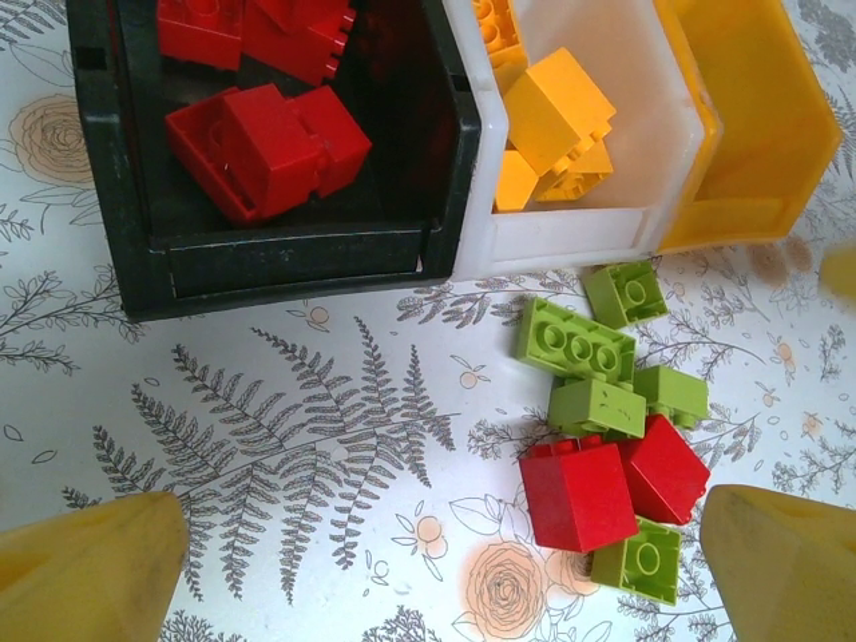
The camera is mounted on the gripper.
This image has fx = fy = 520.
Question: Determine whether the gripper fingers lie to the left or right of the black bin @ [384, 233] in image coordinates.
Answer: right

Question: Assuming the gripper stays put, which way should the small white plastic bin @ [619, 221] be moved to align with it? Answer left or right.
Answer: left

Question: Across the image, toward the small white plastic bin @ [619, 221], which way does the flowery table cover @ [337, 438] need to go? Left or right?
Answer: right

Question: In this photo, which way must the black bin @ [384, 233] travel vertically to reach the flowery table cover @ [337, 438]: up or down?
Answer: down

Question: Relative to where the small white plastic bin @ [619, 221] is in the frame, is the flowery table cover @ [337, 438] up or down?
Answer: down

